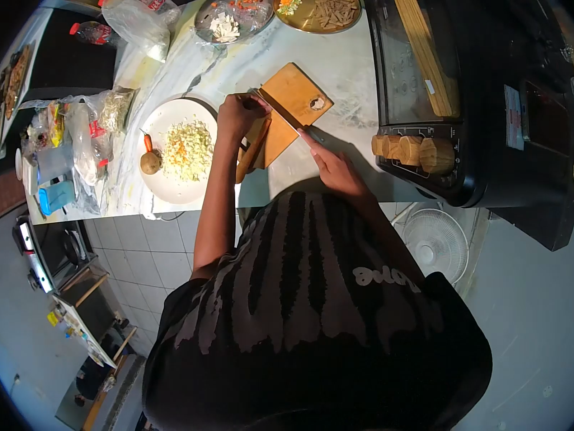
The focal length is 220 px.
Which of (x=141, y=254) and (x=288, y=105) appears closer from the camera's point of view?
(x=288, y=105)

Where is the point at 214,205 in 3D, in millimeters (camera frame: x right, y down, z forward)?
(-125, -18, 368)

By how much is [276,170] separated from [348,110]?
209mm

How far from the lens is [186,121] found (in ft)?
1.467

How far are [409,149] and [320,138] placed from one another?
0.242m

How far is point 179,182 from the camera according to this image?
0.500 m

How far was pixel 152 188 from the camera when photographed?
509 millimetres

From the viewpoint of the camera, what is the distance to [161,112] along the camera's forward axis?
43.6 cm

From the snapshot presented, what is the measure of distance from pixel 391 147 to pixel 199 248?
14.38 inches

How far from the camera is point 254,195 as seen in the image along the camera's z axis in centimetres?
51.0

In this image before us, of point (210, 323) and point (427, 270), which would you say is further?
point (427, 270)

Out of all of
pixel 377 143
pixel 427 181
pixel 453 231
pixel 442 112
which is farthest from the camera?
pixel 453 231

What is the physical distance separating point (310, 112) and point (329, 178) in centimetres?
15.3

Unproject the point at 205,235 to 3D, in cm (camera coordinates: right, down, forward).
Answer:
(-14.5, 3.4, 37.0)

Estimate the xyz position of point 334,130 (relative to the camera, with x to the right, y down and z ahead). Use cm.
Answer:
(10.0, -18.3, 44.6)

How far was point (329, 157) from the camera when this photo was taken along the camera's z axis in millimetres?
393

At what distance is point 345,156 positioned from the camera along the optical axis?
1.287 ft

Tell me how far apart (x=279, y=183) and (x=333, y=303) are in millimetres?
342

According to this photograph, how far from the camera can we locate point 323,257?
0.262 m

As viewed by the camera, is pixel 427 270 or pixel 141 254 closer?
pixel 427 270

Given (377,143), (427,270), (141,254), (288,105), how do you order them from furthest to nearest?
(141,254) → (427,270) → (288,105) → (377,143)

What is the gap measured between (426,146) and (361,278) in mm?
162

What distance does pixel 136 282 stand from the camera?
1.918 meters
